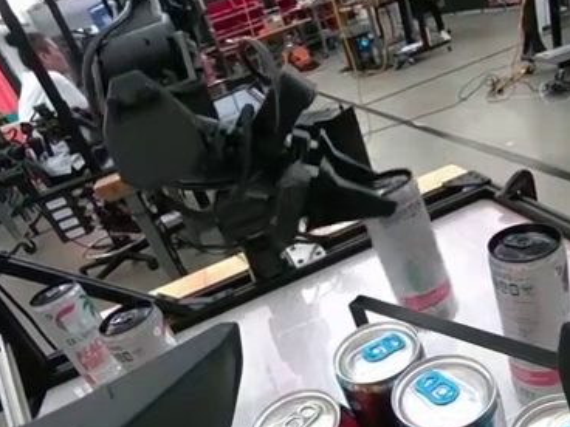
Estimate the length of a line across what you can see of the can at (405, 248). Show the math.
Physical size ≈ 5.3 cm
Endpoints: (380, 258), (435, 238)
Size in the image = √((435 - 380)² + (258 - 238)²) = 59 px
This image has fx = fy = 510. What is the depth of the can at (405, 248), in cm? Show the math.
Distance = focal length · physical size / size in the image = 510 · 5.3 / 59 = 45.8 cm
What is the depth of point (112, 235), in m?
3.13
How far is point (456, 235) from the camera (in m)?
0.74
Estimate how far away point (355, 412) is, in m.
0.28
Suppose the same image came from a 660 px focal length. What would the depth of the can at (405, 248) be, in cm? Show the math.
Distance = focal length · physical size / size in the image = 660 · 5.3 / 59 = 59.3 cm
